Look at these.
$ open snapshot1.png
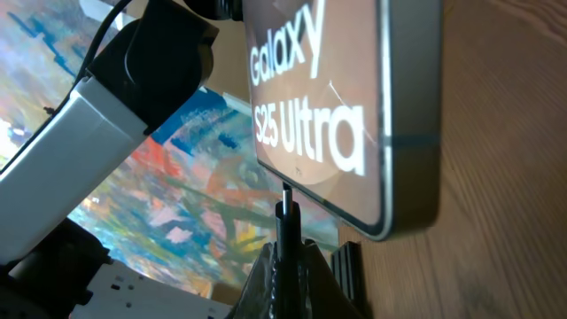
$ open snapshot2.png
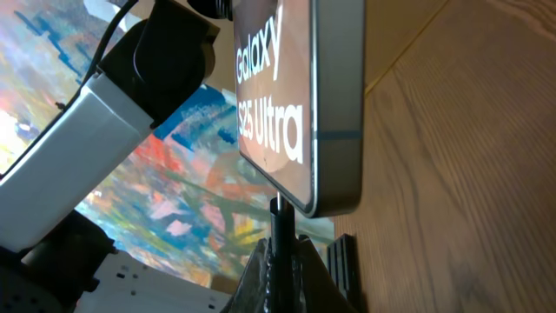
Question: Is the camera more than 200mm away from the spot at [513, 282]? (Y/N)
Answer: Y.

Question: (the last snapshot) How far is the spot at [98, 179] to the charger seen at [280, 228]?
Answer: 208mm.

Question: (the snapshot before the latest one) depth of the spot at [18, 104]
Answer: 869mm.

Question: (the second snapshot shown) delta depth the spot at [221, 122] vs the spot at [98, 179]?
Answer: 631mm.

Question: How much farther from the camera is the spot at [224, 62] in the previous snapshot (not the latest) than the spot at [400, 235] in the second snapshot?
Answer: 292mm.

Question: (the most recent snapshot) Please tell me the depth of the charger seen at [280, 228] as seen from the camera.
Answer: 87mm.

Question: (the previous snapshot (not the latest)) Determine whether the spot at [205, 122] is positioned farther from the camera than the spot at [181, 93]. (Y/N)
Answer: Y.

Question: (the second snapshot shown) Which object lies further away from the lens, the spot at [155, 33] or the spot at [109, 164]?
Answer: The spot at [109, 164].

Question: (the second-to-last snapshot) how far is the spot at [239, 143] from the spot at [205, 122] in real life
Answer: 118mm.

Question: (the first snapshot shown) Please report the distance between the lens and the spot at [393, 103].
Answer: 34mm.

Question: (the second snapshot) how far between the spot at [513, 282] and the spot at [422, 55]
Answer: 442mm.

